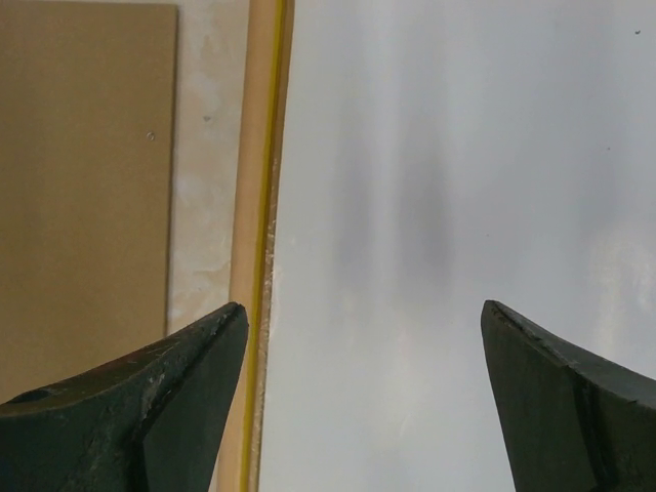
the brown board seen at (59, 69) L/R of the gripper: left
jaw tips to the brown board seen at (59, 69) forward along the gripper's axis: 7.0 in
